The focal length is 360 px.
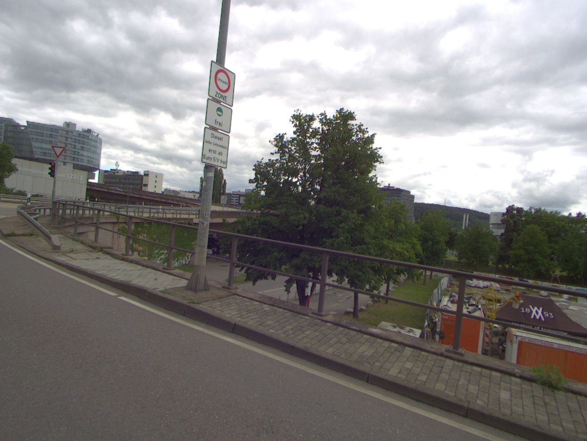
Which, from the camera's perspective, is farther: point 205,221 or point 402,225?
point 205,221

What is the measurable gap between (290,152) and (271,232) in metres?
4.80

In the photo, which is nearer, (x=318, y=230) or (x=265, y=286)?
(x=318, y=230)

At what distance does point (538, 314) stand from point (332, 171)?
1549 centimetres

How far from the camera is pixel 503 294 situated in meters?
55.9

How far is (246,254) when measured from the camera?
67.7 feet

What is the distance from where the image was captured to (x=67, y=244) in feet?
34.5

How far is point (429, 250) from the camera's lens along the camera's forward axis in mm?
52626

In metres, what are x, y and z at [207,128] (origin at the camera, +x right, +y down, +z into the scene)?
(-1.45, -1.50, 6.15)

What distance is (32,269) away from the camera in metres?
7.21

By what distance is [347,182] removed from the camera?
2092cm

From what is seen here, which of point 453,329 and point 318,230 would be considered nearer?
point 318,230

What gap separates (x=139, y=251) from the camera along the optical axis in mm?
37245

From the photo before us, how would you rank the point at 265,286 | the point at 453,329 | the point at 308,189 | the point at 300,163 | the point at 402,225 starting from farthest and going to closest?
the point at 265,286, the point at 402,225, the point at 308,189, the point at 453,329, the point at 300,163

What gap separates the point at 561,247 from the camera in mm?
65652

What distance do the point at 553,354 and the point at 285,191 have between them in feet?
47.0

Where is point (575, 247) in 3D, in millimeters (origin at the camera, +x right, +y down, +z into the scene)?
(47194, 4269, 61038)

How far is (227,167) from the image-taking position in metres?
6.55

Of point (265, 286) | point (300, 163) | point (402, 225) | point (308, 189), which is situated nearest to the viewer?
point (300, 163)

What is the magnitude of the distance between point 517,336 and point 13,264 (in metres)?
17.7

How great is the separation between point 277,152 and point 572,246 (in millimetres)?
63049

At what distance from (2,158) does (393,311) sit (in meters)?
88.6

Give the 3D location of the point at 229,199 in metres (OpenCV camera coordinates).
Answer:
(-13.02, -4.13, 73.63)
